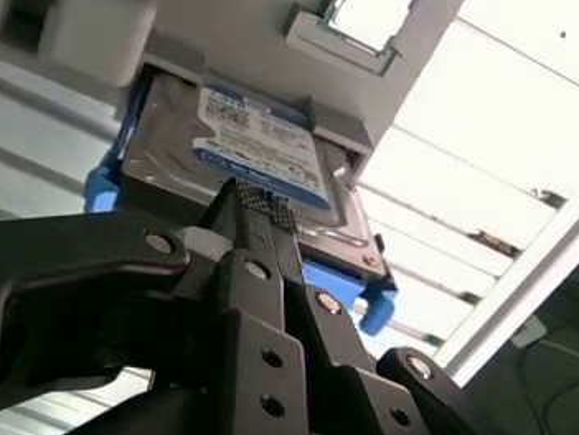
point (x=571, y=37) or the disk @ (x=251, y=149) farther away = point (x=571, y=37)
closer to camera (point (x=299, y=317) vs point (x=205, y=159)) = point (x=299, y=317)
point (x=264, y=282) camera range (centimeters) = 12
